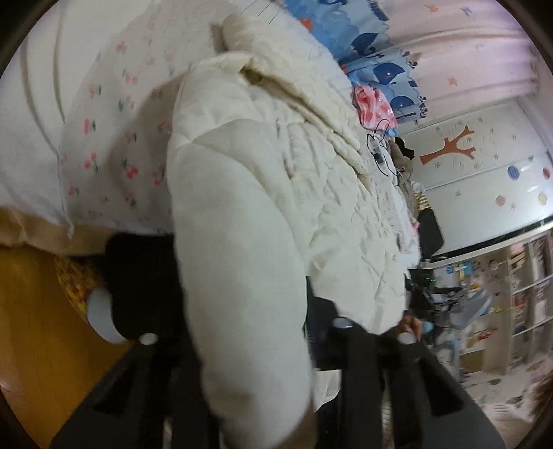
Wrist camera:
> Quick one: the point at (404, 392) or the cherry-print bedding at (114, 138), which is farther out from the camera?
I'd go with the cherry-print bedding at (114, 138).
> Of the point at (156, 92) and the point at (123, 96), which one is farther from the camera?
Farther: the point at (156, 92)
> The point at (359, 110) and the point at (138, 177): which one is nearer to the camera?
Going with the point at (138, 177).
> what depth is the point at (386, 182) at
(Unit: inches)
It's roughly 35.2 inches from the lens.
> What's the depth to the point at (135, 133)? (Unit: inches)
4.7 inches.
